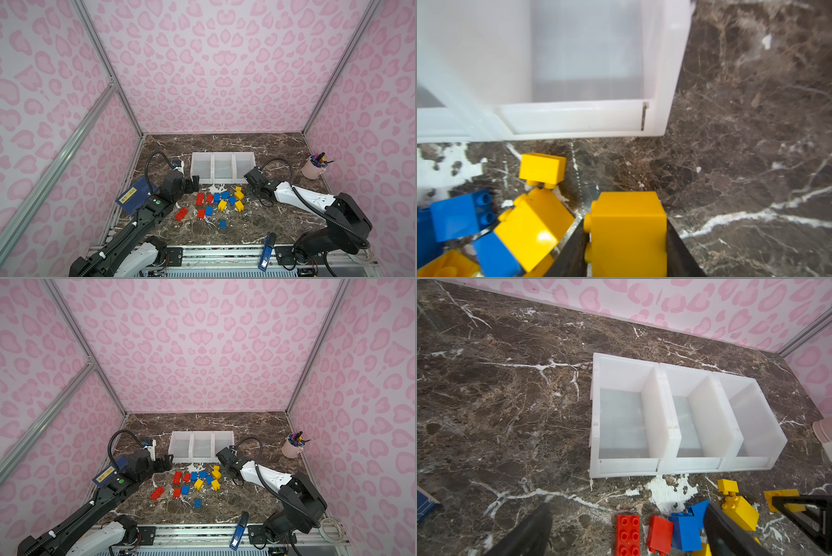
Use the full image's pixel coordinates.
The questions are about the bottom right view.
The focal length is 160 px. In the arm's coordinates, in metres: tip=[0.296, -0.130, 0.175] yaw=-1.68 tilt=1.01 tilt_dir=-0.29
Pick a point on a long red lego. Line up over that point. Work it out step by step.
Long red lego: at (627, 535)
Going straight down, the gripper lands at: (593, 517)
Error right in the picture ≈ 0.048 m
Error up in the picture ≈ -0.022 m
Picture right, in the arm's axes = (cos(yaw), sin(yaw)) = (cos(-1.68), sin(-1.68)) = (-0.109, -0.994)
Picture up, in the arm's axes = (-sin(yaw), cos(yaw)) = (0.994, -0.109)
Move = error right × picture right + error up × picture up = 0.048 × (-0.109, -0.994) + (-0.022) × (0.994, -0.109) = (-0.027, -0.045) m
Goal = tip + move = (0.296, -0.130) + (-0.027, -0.045) = (0.269, -0.175) m
Length of the move = √((-0.027)² + (-0.045)²) = 0.052 m
Lined up before moving (within 0.02 m)? 0.052 ≥ 0.02, so no
